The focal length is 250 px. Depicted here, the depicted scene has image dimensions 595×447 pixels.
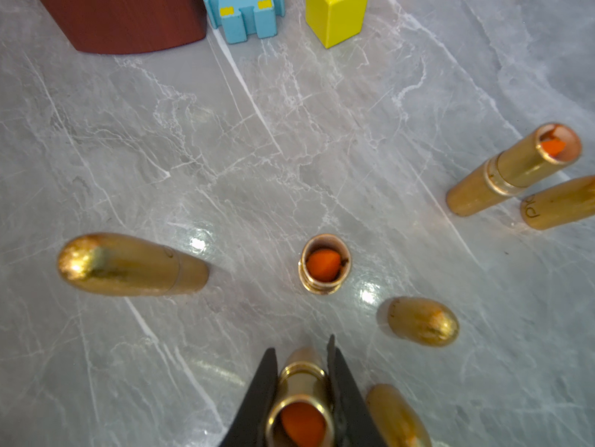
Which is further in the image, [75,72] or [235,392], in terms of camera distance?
[75,72]

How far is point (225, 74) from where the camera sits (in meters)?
0.171

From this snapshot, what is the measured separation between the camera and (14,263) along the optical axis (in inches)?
5.66

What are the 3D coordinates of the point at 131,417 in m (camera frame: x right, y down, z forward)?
(-0.079, 0.086, 0.123)

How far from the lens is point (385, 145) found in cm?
15.4

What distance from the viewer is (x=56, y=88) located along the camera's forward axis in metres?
0.172

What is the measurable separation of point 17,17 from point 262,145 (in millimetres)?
216

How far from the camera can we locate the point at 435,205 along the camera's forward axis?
14.4 cm

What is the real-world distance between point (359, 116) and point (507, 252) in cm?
11.2

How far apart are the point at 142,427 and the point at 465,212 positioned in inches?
7.57

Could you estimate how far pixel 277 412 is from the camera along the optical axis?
0.065 m

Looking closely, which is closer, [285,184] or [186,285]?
[186,285]

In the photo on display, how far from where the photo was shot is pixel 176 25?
16.4 centimetres

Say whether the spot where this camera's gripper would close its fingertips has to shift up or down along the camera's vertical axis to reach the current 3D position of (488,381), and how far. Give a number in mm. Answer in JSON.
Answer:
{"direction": "down", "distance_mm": 23}

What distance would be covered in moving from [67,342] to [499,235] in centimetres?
23.8

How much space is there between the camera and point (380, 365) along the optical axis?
0.409 ft

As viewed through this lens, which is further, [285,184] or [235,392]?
[285,184]

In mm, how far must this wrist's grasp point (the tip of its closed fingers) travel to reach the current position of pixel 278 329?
37

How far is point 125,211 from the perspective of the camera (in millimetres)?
149

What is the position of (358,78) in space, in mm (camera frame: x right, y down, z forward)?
(42, -92, 167)

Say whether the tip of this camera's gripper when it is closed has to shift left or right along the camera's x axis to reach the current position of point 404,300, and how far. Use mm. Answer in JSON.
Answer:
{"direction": "right", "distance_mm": 49}

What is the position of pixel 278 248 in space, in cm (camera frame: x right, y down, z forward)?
(-1.1, 1.3, 14.1)

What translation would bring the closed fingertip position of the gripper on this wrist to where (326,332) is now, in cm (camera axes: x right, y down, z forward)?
(1.2, 0.3, 3.3)

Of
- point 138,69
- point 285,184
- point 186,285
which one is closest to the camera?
point 186,285

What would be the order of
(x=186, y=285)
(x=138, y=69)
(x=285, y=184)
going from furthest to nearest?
(x=138, y=69) → (x=285, y=184) → (x=186, y=285)

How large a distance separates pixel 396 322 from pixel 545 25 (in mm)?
227

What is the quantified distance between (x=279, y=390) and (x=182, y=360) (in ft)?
0.259
